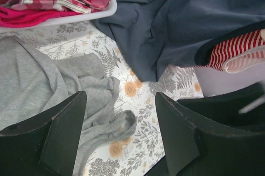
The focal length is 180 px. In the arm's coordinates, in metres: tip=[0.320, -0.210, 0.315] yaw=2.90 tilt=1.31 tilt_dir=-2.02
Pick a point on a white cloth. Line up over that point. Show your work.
White cloth: at (130, 87)
Spot straight below the gripper: (37, 121)
Error right in the image ≈ 0.242 m
Error up in the image ≈ 0.114 m
Image right, in the arm's axes = (cos(yaw), sin(yaw)) = (cos(2.90), sin(2.90)) = (-0.971, 0.239)
Image up, in the arm's axes = (-sin(yaw), cos(yaw)) = (-0.239, -0.971)
Move = error right × image right + error up × image up = 0.242 × (-0.971, 0.239) + 0.114 × (-0.239, -0.971) = (-0.262, -0.053) m
Goal = tip + move = (0.320, -0.210) + (-0.262, -0.053) = (0.058, -0.263) m
Distance to move = √((-0.262)² + (-0.053)²) = 0.267 m
Already lined up (within 0.02 m)? 0.267 ≥ 0.02, so no
